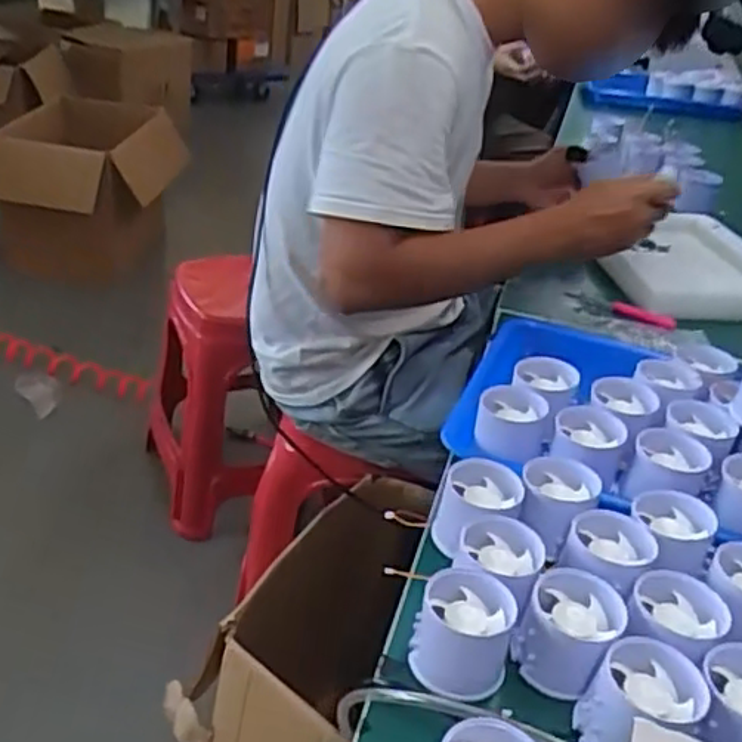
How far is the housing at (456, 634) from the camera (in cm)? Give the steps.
Endpoints: (475, 569), (448, 699)
Real size ≈ 7.8 cm
Size in the image = √((475 - 448)² + (699 - 569)²) = 133 px
Focal length ≈ 820 px
Depth = focal length · real size / size in the image = 820 · 7.8 / 133 = 48.1 cm
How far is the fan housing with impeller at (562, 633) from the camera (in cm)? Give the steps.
Endpoints: (597, 577), (532, 688)
Real size ≈ 7.6 cm
Size in the image = √((597 - 532)² + (688 - 577)²) = 129 px
Depth = focal length · real size / size in the image = 820 · 7.6 / 129 = 48.3 cm
